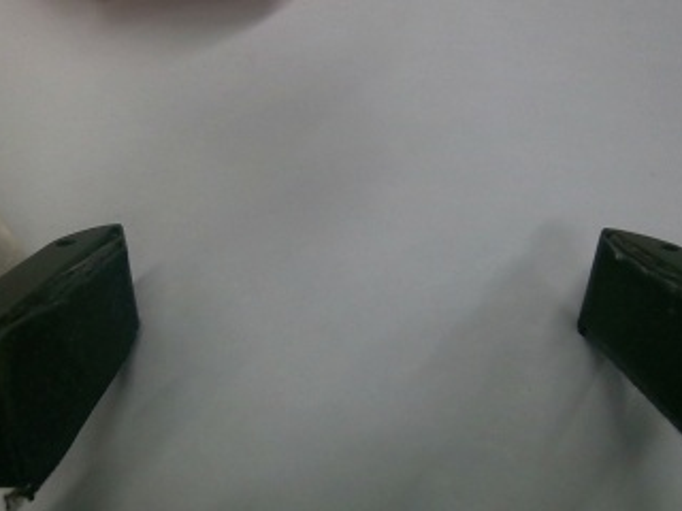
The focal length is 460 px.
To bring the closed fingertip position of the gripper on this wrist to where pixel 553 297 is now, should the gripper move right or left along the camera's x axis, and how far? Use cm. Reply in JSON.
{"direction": "right", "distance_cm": 4.0}

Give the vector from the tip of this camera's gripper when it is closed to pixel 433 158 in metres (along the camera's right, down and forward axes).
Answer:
(0.016, -0.026, 0.005)

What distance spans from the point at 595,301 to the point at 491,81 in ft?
0.230

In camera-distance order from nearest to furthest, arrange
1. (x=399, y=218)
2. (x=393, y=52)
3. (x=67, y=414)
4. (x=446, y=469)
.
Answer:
(x=67, y=414)
(x=446, y=469)
(x=399, y=218)
(x=393, y=52)

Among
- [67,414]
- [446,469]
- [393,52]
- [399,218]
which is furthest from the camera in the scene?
[393,52]

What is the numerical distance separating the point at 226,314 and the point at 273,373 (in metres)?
0.016

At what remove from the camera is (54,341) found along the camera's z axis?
0.202ft

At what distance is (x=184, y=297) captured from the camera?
9.9 centimetres

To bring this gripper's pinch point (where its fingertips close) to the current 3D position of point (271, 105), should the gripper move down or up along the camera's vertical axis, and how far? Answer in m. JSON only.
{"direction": "up", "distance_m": 0.041}

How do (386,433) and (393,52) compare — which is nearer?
(386,433)

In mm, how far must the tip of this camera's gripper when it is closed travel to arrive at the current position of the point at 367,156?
27

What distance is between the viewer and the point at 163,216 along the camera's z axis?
0.348 feet

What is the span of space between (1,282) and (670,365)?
97mm

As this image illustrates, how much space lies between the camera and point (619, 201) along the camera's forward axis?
0.114 metres

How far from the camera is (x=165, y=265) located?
0.333 ft

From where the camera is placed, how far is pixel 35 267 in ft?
0.219

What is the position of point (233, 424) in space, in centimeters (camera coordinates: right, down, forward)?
(-2.1, 3.3, 8.9)

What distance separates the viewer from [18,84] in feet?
0.391

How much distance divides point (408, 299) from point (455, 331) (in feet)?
0.039

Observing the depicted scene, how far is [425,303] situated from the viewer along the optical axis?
101 millimetres

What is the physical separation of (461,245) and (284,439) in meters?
0.057

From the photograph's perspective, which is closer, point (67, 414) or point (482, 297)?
point (67, 414)

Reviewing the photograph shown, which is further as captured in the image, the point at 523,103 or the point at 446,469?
the point at 523,103

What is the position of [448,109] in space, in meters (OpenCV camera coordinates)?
(0.028, -0.039, 0.123)

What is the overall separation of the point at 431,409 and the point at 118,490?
61 mm

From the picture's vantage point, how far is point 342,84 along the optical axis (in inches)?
4.90

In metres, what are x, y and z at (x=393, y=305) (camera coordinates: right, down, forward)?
(0.011, 0.011, 0.101)
